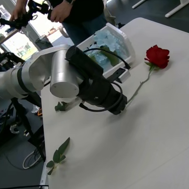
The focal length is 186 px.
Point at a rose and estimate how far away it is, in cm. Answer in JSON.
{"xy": [157, 56], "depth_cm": 67.0}
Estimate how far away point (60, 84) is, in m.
0.399
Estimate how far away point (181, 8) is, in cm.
251.2
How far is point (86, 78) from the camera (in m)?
0.447
